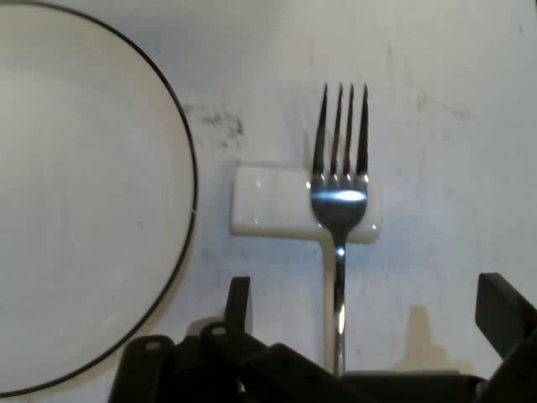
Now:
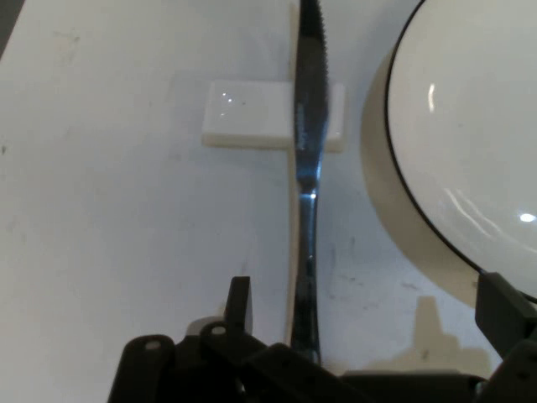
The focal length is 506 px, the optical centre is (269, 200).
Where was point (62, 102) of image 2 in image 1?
out of view
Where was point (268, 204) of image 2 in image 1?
out of view
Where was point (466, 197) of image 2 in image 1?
out of view
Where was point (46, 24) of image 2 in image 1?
out of view
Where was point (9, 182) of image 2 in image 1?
out of view
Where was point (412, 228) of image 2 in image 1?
out of view
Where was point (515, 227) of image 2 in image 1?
out of view
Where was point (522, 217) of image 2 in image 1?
out of view
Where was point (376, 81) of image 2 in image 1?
out of view
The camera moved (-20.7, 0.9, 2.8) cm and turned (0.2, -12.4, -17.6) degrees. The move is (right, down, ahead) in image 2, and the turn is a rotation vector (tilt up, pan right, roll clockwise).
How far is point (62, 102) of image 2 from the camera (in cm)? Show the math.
Match in image 1: out of view, so can't triangulate
Depth by eye ≈ 30.0 cm
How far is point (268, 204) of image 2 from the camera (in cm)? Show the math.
Match in image 1: out of view, so can't triangulate
Depth by eye ≈ 26.7 cm
